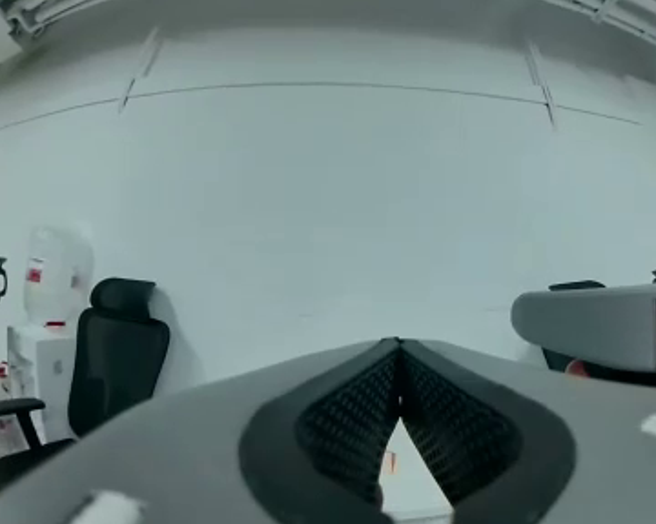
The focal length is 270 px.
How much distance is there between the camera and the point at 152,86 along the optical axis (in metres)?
1.357

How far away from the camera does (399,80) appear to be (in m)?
1.189

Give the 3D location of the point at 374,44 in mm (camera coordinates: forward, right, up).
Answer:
(1233, 205, 1215)

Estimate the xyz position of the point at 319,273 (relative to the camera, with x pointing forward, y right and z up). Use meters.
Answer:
(1.134, -0.034, -0.048)

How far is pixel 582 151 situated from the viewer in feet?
3.340

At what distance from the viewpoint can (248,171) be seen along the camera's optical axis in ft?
3.999

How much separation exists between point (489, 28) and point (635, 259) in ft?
5.684

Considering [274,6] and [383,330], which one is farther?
[274,6]

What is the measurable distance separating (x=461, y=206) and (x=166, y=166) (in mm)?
1423

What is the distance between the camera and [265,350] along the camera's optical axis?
1.131 m

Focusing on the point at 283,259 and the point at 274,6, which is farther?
the point at 274,6

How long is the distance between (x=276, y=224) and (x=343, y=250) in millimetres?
305

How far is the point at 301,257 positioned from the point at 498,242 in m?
0.850

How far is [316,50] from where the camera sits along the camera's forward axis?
1.266 m

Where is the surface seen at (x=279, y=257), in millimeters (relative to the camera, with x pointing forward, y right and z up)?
(1162, -198, 17)

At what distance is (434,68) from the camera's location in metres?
1.176

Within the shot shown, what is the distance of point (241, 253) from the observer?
118.2 centimetres

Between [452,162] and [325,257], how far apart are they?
0.721 metres

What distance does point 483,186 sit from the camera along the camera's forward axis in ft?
3.547

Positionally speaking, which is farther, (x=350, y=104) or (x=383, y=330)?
(x=350, y=104)

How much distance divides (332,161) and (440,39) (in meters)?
1.059
